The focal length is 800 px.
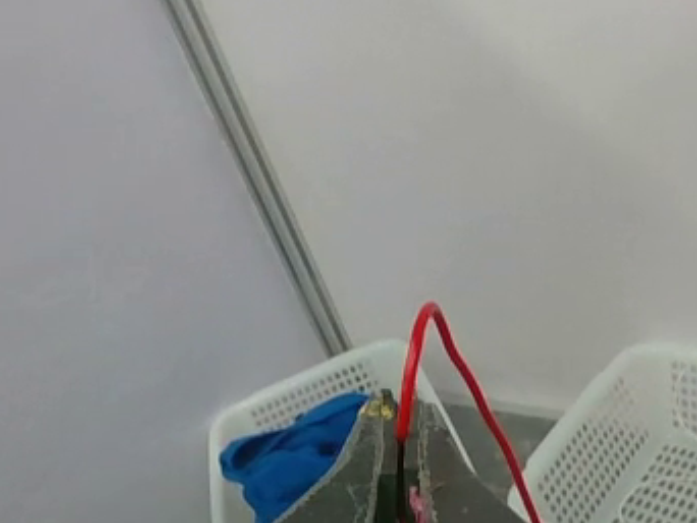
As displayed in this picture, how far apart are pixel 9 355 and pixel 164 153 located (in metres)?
0.277

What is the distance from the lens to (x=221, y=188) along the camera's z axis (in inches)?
38.78

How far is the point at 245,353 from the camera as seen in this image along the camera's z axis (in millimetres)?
1021

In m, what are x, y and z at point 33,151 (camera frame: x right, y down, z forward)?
(-0.307, -0.107, 0.815)

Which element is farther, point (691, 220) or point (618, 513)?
point (618, 513)

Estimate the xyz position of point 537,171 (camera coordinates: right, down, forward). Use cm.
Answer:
(18.6, -8.8, 77.9)

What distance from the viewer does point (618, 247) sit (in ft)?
2.524

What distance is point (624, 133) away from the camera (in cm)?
69.9

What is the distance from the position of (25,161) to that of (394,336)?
49.4cm

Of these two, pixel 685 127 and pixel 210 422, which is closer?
pixel 685 127

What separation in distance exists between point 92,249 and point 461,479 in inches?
32.03

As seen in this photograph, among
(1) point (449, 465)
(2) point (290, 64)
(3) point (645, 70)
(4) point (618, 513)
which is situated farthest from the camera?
(2) point (290, 64)

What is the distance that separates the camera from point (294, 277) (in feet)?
3.508

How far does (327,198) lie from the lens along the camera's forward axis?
982 mm

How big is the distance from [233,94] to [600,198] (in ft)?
1.484

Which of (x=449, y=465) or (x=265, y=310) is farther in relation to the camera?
(x=265, y=310)

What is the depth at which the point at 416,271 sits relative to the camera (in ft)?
3.158

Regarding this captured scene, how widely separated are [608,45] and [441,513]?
64.8 cm

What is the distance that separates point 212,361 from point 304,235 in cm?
20.1

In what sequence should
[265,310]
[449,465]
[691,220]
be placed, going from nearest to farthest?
[449,465], [691,220], [265,310]

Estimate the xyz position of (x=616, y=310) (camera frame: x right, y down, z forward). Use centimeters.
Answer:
(28.1, 5.1, 81.5)

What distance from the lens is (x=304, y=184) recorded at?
0.992 metres

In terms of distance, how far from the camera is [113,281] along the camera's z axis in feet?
2.895
